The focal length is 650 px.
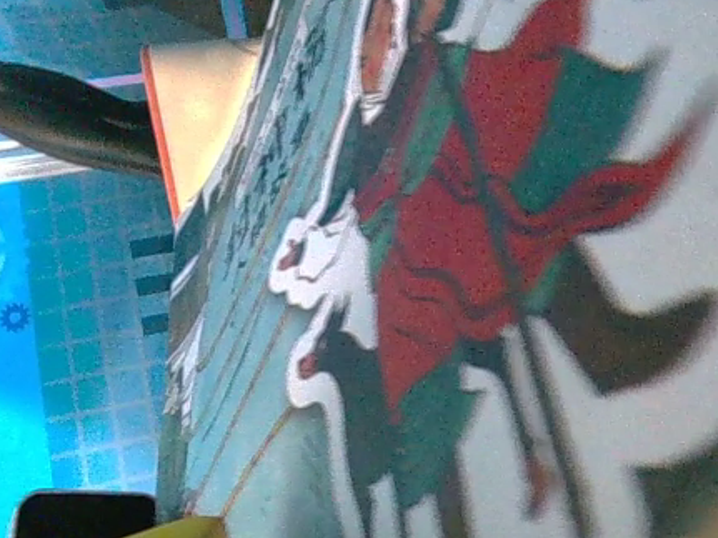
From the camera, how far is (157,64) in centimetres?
40.1

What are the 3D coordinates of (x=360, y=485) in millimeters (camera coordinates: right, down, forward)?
(0, 27, 80)

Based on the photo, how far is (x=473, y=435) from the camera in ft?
0.199

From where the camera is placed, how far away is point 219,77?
40.0cm

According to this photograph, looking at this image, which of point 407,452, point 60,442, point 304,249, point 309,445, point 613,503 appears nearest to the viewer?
point 613,503

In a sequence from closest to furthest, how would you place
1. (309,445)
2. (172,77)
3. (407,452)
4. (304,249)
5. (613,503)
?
(613,503), (407,452), (309,445), (304,249), (172,77)

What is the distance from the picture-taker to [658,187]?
0.149 feet

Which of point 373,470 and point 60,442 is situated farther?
point 60,442

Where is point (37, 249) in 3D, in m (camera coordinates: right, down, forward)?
(-0.340, -0.020, 0.712)

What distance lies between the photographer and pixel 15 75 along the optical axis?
456 millimetres

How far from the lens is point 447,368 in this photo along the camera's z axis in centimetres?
6.7

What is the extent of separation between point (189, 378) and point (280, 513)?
0.097 m

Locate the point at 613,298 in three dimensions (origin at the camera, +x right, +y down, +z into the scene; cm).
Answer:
(1.9, 0.2, 4.7)

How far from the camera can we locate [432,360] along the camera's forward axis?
70mm

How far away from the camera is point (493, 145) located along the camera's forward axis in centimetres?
6.9

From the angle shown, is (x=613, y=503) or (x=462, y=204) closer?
(x=613, y=503)

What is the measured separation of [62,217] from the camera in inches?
28.51

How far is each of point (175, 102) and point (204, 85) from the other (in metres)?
0.019

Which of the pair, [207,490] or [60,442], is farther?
[60,442]

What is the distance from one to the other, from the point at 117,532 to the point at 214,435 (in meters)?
0.079

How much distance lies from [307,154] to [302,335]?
1.71 inches

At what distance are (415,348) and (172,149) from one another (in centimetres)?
35.3

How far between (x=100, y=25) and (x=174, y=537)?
598 millimetres
